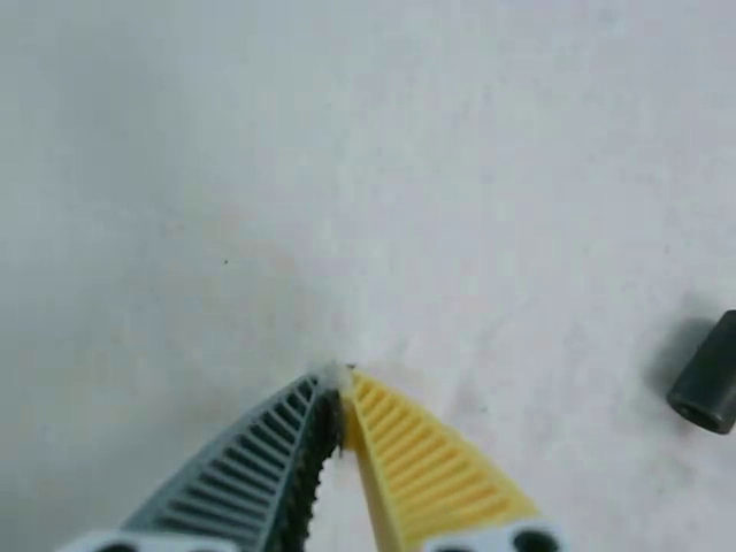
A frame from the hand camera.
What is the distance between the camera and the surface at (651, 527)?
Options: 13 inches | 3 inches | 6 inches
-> 6 inches
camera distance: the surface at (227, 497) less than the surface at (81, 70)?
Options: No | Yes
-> Yes
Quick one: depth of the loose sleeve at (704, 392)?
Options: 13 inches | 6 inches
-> 6 inches
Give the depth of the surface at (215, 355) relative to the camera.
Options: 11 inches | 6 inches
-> 6 inches
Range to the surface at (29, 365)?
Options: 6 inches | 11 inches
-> 6 inches
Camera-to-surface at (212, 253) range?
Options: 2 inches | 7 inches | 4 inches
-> 7 inches
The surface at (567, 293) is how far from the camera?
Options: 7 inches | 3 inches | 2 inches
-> 7 inches
